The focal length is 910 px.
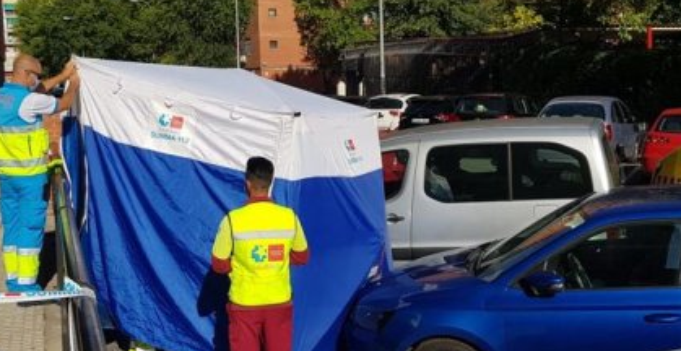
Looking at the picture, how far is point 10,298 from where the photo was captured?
4.10 metres

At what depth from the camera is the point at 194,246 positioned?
5927mm

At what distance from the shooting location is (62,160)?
7144 millimetres

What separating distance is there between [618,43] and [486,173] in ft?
82.8

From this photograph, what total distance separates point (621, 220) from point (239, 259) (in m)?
2.23

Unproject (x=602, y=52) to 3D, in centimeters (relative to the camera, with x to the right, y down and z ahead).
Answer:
(809, -381, 2889)

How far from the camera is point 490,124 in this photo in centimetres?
821

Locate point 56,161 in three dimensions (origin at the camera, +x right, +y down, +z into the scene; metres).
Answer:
(-2.32, -0.11, 7.28)

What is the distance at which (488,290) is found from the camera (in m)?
5.51

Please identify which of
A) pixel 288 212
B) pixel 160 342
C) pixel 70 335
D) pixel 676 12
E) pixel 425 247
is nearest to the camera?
pixel 70 335

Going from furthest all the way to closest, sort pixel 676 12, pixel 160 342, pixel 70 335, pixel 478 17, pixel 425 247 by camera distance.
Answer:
pixel 478 17 > pixel 676 12 > pixel 425 247 > pixel 160 342 > pixel 70 335

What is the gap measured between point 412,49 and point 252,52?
31.7 metres

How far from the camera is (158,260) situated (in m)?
6.00

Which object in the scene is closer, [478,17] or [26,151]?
[26,151]

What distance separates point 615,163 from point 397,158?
187 cm

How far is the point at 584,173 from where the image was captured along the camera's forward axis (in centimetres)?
775

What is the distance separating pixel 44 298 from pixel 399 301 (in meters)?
2.43

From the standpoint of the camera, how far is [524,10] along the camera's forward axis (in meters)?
45.8

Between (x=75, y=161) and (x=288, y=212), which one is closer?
(x=288, y=212)

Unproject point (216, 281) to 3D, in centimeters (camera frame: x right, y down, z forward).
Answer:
(-81, 69, 589)

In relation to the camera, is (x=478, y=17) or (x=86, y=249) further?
(x=478, y=17)

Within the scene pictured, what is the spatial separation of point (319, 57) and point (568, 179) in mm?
59787

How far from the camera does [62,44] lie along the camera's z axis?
65460mm
